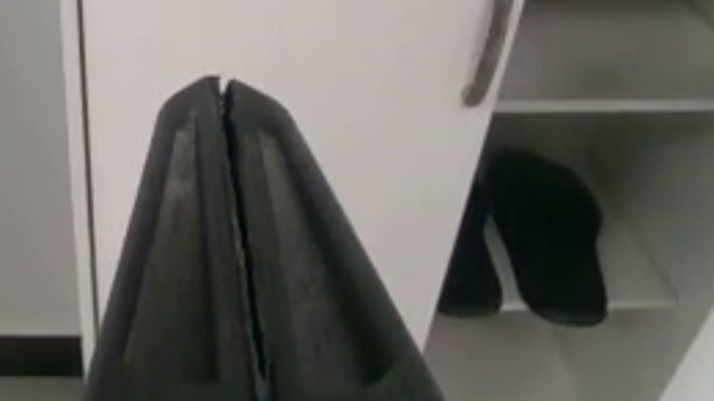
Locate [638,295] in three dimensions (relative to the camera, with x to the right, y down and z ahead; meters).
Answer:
(0.225, 0.078, 0.851)

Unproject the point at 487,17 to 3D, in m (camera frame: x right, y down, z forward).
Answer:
(0.067, -0.101, 0.532)

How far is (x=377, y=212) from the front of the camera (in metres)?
0.620

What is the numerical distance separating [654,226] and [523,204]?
107 mm

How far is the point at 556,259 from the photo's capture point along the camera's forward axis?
84.8 cm

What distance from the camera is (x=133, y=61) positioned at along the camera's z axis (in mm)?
513

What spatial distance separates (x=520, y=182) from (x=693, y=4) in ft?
0.693

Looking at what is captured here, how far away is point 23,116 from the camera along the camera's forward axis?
2.773ft

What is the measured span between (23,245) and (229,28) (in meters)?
0.550

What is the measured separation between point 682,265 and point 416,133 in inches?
13.52

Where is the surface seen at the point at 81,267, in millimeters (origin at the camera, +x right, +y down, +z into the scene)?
(-190, 47, 614)

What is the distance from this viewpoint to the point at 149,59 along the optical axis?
0.513m

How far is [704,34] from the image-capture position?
0.778 m

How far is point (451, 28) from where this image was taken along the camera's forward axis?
537 mm

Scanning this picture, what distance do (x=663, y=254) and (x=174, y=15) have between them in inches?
20.53

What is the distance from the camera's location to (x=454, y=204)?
62.6cm

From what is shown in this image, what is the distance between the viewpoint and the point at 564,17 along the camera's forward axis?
30.18 inches
